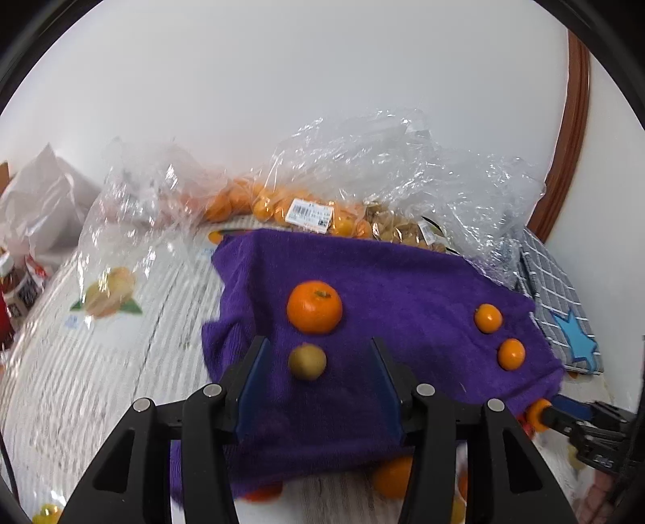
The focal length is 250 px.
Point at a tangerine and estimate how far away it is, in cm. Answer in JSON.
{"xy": [314, 306], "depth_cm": 17.8}
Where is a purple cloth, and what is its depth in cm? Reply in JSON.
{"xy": [413, 297], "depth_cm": 26.0}
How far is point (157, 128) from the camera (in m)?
0.30
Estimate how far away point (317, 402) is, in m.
0.15
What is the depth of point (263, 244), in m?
0.23
